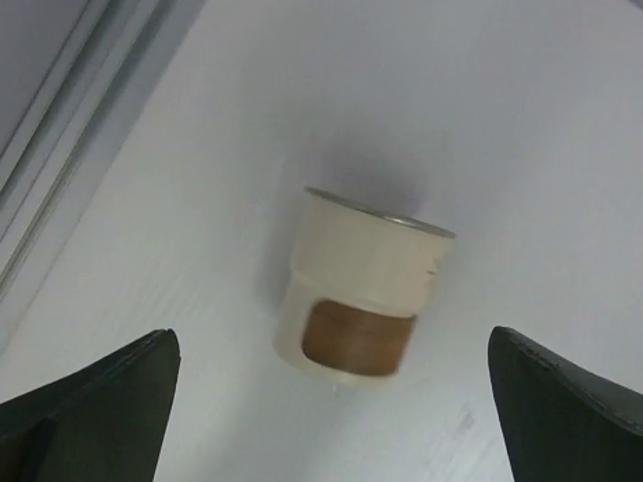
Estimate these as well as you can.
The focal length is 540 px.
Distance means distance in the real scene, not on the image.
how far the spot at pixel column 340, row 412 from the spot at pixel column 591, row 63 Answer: Estimated: 246 mm.
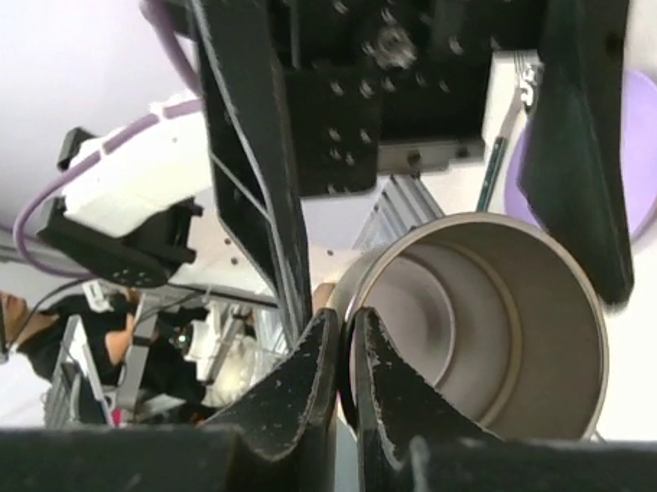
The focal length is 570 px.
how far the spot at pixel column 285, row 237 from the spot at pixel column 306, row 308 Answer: Estimated: 20 mm.
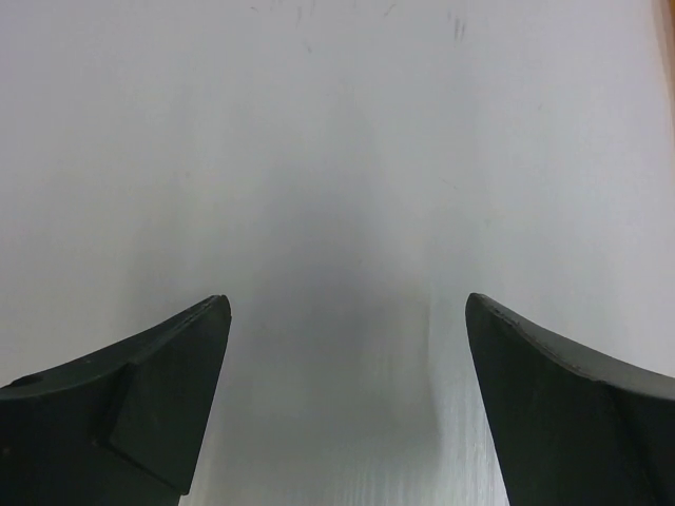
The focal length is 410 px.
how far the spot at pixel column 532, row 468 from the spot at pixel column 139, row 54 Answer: Estimated: 227 mm.
